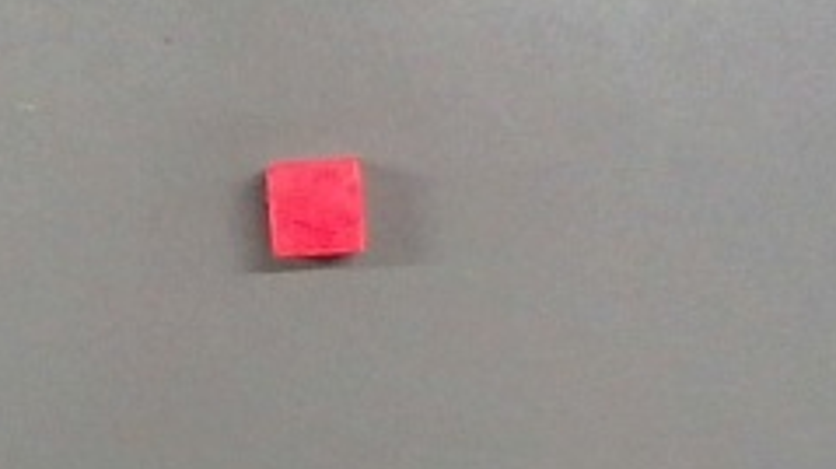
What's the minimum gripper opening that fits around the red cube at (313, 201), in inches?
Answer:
It measures about 1.5 in.
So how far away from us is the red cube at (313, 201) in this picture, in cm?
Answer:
Its depth is about 52.4 cm.
